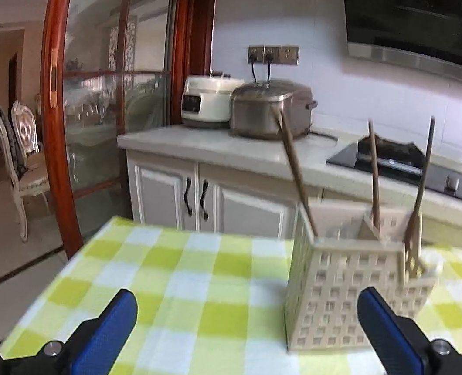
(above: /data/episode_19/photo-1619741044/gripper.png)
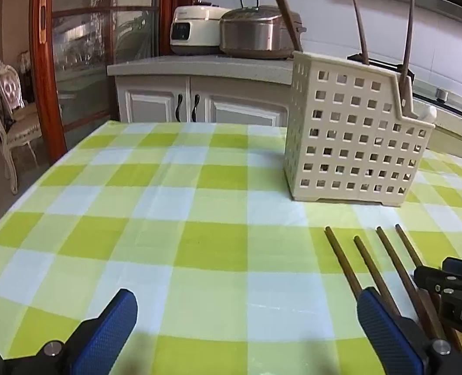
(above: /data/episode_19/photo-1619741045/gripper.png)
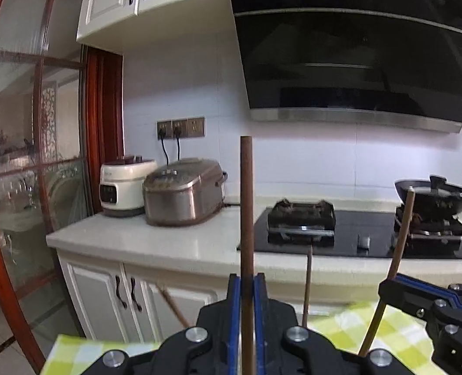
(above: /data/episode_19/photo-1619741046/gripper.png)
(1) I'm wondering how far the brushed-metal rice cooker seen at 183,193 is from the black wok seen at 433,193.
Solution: 81.3 centimeters
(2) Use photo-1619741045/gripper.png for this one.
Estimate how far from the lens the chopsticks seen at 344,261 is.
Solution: 19.7 centimeters
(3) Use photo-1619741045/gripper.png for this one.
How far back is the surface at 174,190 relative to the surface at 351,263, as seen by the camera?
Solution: 8.9 centimeters
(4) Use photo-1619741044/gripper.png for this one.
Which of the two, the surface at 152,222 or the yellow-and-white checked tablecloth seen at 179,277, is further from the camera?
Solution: The surface at 152,222
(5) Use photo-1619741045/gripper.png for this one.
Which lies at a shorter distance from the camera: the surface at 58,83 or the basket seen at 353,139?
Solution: The basket seen at 353,139
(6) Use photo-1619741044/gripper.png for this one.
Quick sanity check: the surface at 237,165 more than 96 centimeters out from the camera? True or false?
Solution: False
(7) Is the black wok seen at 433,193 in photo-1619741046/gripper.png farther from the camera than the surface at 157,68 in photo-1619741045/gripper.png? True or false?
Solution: False
